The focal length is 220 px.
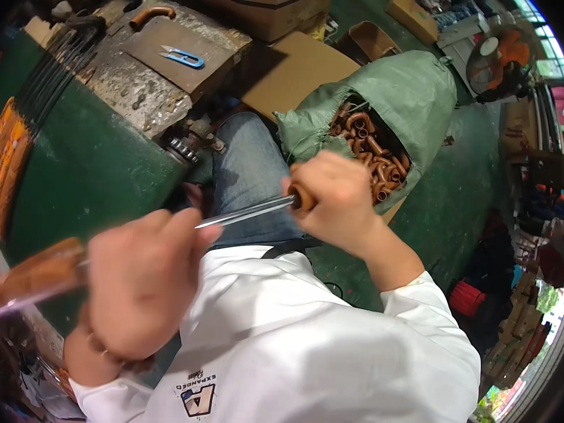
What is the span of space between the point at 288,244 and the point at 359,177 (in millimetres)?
295

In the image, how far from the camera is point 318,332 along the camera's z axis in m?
0.233

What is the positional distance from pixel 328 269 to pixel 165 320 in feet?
4.374

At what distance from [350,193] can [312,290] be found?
0.634ft

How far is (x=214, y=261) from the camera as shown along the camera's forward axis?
404mm

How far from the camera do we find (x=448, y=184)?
1.548m

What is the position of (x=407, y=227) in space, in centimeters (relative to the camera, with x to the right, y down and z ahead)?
(97.3, 12.0, 146.7)

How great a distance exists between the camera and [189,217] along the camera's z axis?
158mm

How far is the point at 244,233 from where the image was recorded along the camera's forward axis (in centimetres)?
45.6

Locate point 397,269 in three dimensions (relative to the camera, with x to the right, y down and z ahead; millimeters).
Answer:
(174, 86, 284)

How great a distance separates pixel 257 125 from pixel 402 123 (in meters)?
0.416

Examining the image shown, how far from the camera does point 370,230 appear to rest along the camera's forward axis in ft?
0.793

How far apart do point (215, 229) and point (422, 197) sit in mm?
1794

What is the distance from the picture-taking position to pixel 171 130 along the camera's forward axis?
0.354 metres

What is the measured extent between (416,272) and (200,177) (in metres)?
1.063

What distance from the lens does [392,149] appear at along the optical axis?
614 millimetres

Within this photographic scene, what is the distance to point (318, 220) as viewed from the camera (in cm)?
21.3

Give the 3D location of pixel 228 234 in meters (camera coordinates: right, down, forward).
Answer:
(-0.115, 0.049, 0.452)
